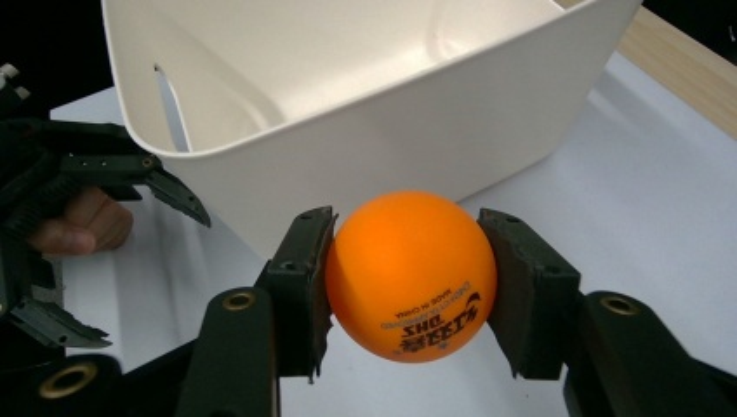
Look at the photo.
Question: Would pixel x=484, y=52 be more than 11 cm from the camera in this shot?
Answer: yes

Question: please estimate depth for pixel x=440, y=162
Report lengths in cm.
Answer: 21.3 cm

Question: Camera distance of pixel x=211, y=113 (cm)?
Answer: 28.0 cm

